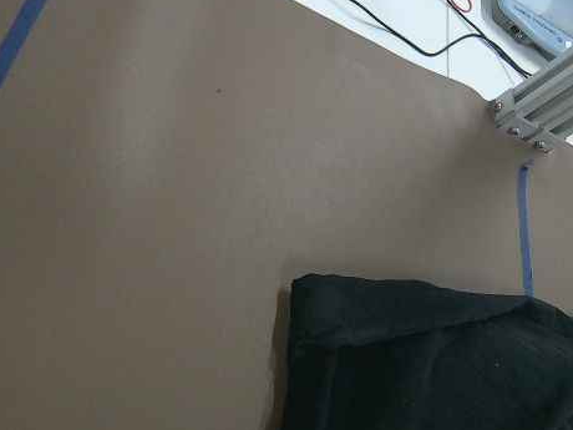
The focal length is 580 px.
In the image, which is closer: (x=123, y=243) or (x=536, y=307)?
(x=123, y=243)

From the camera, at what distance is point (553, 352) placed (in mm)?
429

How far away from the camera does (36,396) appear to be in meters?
0.274

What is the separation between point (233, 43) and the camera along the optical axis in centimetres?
40.9

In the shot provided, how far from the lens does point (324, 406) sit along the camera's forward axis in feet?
1.094

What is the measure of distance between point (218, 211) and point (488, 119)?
28.5cm

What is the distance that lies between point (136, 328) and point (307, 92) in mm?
211

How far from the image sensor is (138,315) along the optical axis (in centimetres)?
30.8

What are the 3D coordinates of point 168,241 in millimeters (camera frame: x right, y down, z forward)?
(-66, 15, 331)

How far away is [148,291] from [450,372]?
204 millimetres

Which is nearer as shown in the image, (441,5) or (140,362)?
(140,362)

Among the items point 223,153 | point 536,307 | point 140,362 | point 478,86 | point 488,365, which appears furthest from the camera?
point 478,86

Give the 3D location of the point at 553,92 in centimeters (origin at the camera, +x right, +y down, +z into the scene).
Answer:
(21.8, -10.0, 46.0)

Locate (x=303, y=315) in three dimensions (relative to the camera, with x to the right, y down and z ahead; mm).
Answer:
(10, 60, 350)

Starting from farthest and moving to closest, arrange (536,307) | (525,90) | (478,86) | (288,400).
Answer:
(478,86) > (525,90) > (536,307) > (288,400)

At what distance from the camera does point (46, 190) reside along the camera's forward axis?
0.311m

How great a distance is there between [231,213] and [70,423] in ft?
0.464

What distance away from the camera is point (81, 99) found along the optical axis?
0.339m

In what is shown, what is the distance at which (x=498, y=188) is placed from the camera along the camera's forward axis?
482 millimetres

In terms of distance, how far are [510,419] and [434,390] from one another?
0.065m

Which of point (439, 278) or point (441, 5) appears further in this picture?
point (441, 5)

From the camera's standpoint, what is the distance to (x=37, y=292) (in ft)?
0.952

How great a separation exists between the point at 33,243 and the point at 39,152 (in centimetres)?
5.2
